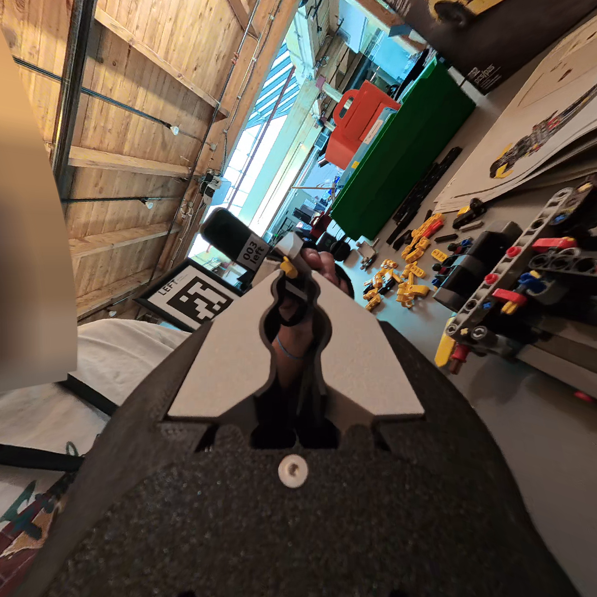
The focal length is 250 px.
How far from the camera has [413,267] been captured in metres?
0.278

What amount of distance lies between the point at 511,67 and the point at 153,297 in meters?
0.877

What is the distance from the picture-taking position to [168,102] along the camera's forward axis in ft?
11.846

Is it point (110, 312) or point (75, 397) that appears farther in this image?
point (110, 312)

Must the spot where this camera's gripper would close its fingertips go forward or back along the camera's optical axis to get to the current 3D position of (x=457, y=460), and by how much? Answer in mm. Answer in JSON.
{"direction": "back", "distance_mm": 97}

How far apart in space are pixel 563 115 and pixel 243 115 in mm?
5574

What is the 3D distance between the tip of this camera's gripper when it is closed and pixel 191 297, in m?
0.730

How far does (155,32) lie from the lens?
286.6 centimetres

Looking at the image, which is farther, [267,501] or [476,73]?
[476,73]

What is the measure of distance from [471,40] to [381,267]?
32.6cm

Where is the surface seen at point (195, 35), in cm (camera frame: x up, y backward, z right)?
(352.9, -336.6, -138.1)

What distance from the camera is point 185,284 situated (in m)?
0.812

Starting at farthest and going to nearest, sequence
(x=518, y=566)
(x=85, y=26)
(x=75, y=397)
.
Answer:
(x=85, y=26) > (x=75, y=397) > (x=518, y=566)

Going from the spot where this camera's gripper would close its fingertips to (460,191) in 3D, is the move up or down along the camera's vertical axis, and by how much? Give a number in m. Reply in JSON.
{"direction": "up", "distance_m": 0.107}

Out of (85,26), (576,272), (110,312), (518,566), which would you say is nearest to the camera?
(518,566)

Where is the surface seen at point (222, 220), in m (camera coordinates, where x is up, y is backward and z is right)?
(0.090, -0.288, -0.088)

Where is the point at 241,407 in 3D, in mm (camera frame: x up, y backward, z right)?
(-29, -66, -15)

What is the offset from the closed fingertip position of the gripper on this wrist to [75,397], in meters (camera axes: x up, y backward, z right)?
(-0.119, -0.112, -0.234)

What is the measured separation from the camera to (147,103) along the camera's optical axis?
3292mm

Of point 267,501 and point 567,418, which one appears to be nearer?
point 267,501

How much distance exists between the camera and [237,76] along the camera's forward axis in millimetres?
4333

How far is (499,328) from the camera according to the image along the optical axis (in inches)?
4.87

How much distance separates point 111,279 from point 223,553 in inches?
229.38

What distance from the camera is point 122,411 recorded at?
0.212 ft

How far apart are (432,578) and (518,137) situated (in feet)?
1.126

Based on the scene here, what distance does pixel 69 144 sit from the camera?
2.237 metres

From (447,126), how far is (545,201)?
0.343m
